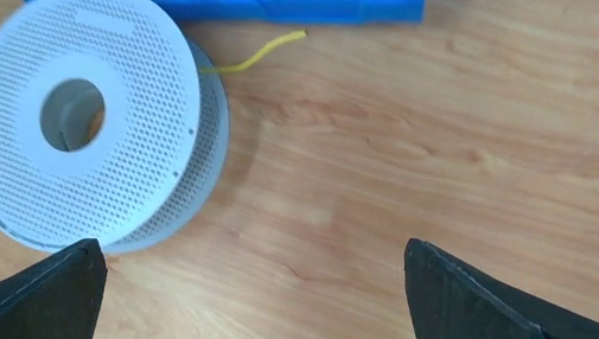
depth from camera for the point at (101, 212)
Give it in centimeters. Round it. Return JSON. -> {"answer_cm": 34}
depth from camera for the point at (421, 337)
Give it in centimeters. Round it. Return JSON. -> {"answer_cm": 13}
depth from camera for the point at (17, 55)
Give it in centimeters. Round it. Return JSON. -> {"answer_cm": 37}
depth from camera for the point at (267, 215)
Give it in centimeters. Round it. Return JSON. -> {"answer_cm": 39}
